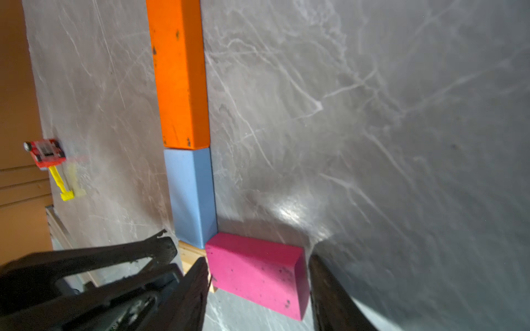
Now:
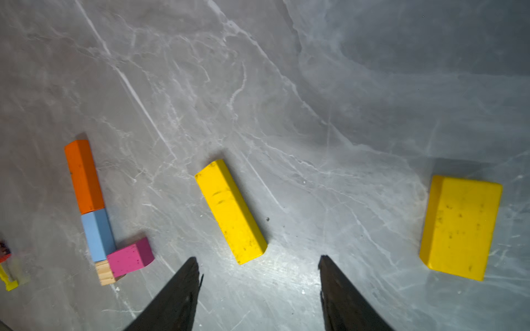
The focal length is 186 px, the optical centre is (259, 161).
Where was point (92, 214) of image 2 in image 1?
[189, 156]
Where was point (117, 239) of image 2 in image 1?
[222, 215]
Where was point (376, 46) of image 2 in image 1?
out of view
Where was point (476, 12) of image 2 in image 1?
out of view
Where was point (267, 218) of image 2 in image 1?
out of view
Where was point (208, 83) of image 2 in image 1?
out of view
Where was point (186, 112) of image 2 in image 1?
out of view
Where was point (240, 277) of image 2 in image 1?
out of view
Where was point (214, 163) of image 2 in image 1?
out of view
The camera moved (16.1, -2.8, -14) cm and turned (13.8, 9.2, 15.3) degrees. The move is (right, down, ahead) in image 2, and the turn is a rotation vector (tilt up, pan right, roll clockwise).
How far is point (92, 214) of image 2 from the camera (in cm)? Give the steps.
In image 1: (189, 156)
Lens distortion: small
With the camera's turn undone = (189, 156) rotated by (-13.8, -9.2, -15.3) degrees = (157, 228)
Parallax in x = 157 - 92 = 65 px
Pixels from centre = 157 - 259 = -102 px
Depth = (focal length * move right - pixels from centre * move ahead) / parallax = (186 * 16.1 - (-102) * (-14)) / 65 = (2994.6 - 1428) / 65 = 1566.6 / 65 = 24.1 cm
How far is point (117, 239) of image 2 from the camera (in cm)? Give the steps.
In image 1: (222, 215)
Lens distortion: small
With the camera's turn undone = (222, 215) rotated by (-13.8, -9.2, -15.3) degrees = (209, 286)
Parallax in x = 209 - 117 = 92 px
Pixels from centre = 209 - 259 = -50 px
Depth = (focal length * move right - pixels from centre * move ahead) / parallax = (186 * 16.1 - (-50) * (-14)) / 92 = (2994.6 - 700) / 92 = 2294.6 / 92 = 24.9 cm
